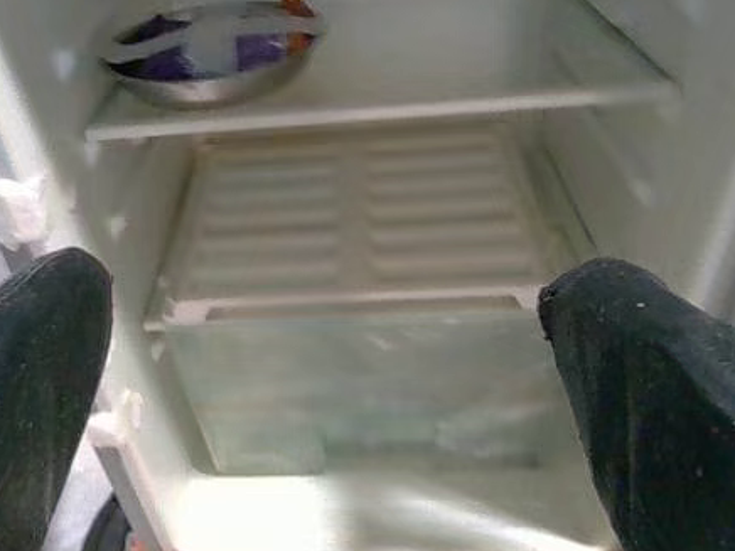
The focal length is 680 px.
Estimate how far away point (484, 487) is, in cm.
64.5
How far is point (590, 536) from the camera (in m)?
0.598
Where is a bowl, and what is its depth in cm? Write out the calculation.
Pixel: (209, 42)
Edge pixels: (112, 74), (322, 32)
Size in pixels = √((322 - 112)² + (74 - 32)²) = 214 px
Actual size ≈ 14.8 cm
Depth = focal length · actual size / size in pixels = 680 · 14.8 / 214 = 47.0 cm
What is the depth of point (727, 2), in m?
0.362
